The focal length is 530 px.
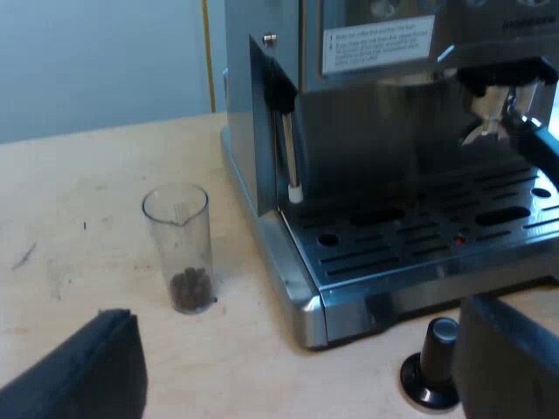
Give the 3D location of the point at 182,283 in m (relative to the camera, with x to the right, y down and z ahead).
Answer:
(-0.088, 0.051, 0.449)

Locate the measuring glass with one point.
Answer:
(180, 249)

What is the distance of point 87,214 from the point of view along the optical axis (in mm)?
586

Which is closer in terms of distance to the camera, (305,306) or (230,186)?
(305,306)

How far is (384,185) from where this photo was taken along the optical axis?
52.5 cm

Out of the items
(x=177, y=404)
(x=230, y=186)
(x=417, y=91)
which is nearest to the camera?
(x=177, y=404)

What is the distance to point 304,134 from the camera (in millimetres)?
459

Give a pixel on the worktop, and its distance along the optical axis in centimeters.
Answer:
[87,262], 52.8 centimeters

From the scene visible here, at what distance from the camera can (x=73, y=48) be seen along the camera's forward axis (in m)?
1.011

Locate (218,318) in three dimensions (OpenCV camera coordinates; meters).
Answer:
(-0.060, 0.085, 0.471)

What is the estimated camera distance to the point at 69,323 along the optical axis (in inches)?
18.47

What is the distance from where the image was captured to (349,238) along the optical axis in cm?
46.8

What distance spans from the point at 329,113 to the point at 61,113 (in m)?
0.796

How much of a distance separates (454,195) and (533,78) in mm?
134

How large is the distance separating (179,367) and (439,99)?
0.327m

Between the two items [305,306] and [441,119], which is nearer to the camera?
[305,306]

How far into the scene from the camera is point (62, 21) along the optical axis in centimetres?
98.0

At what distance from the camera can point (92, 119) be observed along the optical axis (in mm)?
1100

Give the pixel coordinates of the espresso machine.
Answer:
(392, 131)

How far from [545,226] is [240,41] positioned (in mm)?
313
